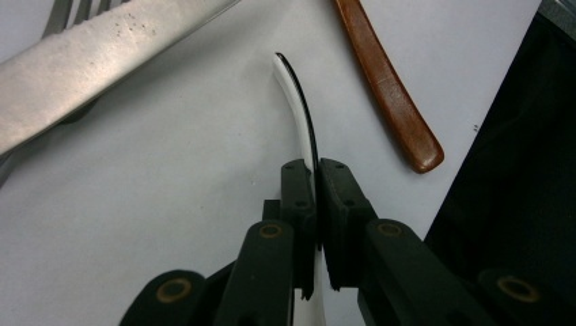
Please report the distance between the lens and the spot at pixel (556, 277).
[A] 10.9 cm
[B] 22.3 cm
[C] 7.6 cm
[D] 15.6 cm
D
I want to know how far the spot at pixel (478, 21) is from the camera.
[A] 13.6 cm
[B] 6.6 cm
A
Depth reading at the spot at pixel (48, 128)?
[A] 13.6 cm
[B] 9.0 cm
B
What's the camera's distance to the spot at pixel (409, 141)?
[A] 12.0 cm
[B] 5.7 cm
A
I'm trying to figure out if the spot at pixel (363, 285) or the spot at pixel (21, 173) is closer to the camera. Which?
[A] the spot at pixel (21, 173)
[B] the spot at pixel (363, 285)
B
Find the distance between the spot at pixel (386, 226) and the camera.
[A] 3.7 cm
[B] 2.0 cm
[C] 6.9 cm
C
